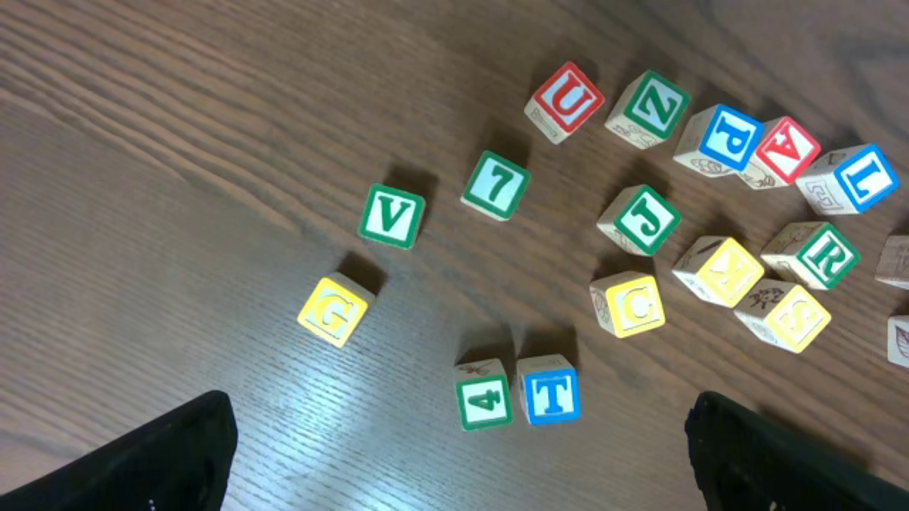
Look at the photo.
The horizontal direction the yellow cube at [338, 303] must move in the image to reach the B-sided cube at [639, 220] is right.
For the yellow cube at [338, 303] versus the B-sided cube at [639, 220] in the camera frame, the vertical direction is down.
